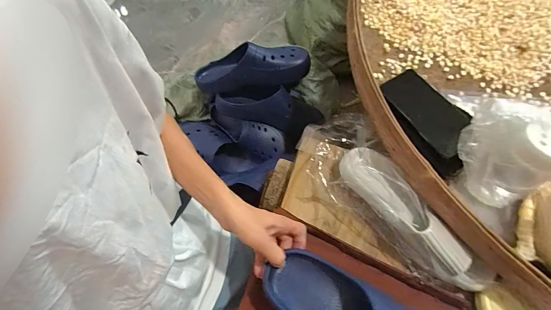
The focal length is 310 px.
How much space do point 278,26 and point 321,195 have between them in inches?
56.62

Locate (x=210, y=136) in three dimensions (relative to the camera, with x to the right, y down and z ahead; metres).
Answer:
(-0.194, -0.056, 0.905)

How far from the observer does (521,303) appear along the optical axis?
43.3 centimetres

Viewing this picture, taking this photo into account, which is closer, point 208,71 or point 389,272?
point 389,272

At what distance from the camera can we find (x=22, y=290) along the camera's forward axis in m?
0.197

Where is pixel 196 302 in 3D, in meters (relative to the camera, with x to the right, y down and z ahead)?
(-0.139, 0.257, 0.529)

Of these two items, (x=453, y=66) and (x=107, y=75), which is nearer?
(x=107, y=75)

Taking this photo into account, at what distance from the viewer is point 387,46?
65.1 centimetres

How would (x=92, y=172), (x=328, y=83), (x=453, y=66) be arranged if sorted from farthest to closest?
(x=328, y=83) > (x=453, y=66) > (x=92, y=172)

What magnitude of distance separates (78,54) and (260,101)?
0.638m

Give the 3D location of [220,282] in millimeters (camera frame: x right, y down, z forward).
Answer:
(-102, 232, 553)

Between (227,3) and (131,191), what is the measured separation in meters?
1.874

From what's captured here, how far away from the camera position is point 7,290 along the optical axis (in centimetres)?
18.7

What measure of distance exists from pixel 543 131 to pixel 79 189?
53.6 centimetres

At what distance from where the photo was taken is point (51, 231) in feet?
0.674

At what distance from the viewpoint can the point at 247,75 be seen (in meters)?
0.812

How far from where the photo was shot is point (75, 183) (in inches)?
8.83

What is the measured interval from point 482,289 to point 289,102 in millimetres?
574

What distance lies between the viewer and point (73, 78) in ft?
0.715

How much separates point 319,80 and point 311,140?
565mm

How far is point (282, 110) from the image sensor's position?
84.9cm

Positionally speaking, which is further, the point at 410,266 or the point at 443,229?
the point at 410,266

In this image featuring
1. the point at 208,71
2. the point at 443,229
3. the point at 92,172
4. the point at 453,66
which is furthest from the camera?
the point at 208,71
